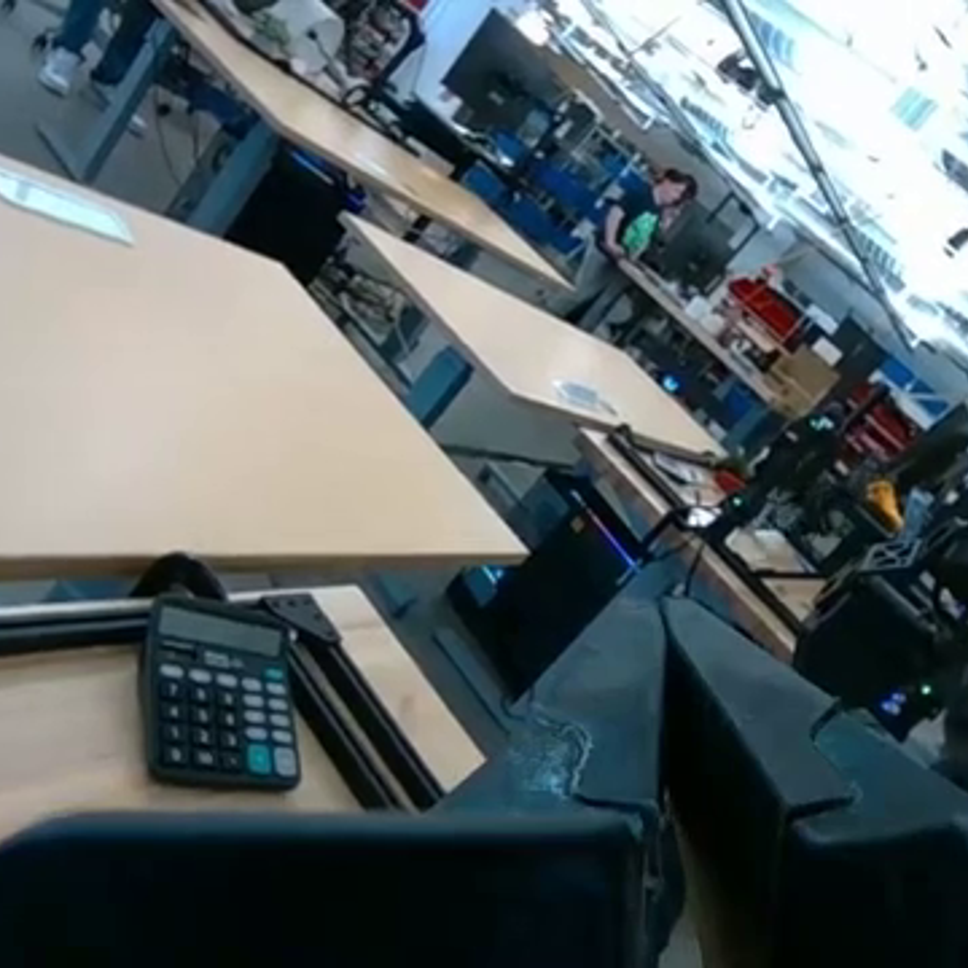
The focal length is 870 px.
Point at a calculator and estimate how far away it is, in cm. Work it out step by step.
Pixel: (216, 676)
Opposite edges: (141, 693), (289, 693)
Size in pixels = 289 - 141 = 148 px
Physical size ~ 11.6 cm
Distance = focal length * physical size / size in pixels = 870 * 11.6 / 148 = 68.2 cm
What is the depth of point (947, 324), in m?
5.09
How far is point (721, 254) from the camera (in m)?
5.32
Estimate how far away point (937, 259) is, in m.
5.15
